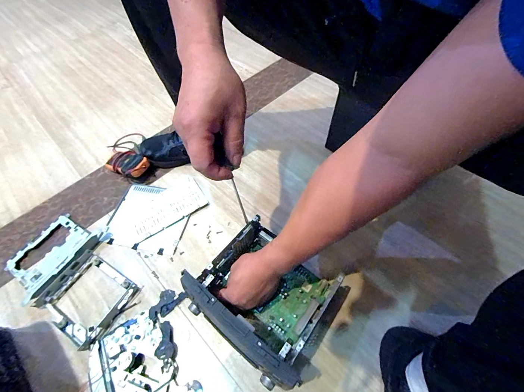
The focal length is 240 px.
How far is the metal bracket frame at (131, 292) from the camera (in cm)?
46.2
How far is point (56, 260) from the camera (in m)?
0.506
